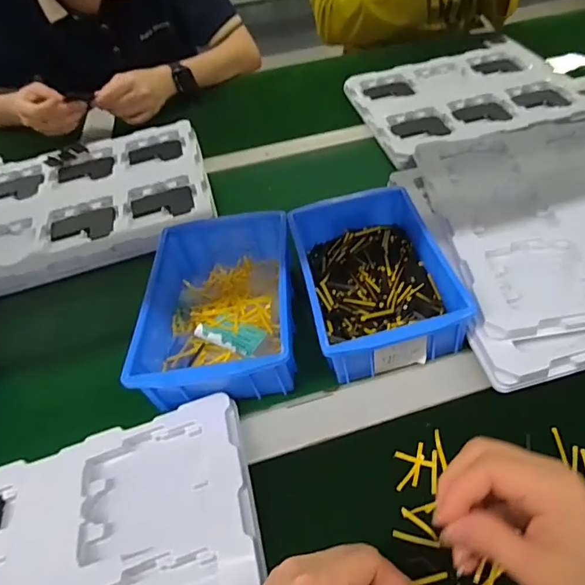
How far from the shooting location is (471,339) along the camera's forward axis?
392mm

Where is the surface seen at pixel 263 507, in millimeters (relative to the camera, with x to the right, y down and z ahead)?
(-18, 165, 359)

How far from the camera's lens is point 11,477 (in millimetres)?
410

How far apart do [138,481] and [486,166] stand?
1.626ft

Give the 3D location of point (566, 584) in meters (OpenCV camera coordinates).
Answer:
(0.133, 0.142, 0.201)

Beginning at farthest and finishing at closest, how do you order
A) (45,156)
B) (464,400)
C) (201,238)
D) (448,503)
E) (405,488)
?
(45,156)
(201,238)
(464,400)
(405,488)
(448,503)

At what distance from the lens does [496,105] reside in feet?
2.214

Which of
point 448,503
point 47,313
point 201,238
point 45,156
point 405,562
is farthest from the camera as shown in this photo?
point 45,156

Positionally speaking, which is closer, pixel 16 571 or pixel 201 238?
pixel 16 571

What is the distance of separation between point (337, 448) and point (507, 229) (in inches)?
11.22

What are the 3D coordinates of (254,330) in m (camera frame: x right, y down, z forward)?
(-0.031, 0.037, 0.456)

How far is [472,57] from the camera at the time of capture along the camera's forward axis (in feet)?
2.637

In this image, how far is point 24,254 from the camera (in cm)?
62.9

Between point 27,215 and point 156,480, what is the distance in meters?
0.455

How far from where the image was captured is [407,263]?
0.481 metres

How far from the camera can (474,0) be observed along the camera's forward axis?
1.011m

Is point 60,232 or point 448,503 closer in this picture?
point 448,503

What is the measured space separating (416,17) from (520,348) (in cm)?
89.6

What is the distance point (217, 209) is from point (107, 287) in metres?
0.164

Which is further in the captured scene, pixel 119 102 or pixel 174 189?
pixel 119 102

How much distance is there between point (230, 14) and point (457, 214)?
75.6 centimetres

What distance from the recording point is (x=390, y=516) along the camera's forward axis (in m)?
0.325

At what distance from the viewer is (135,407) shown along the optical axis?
1.819 feet
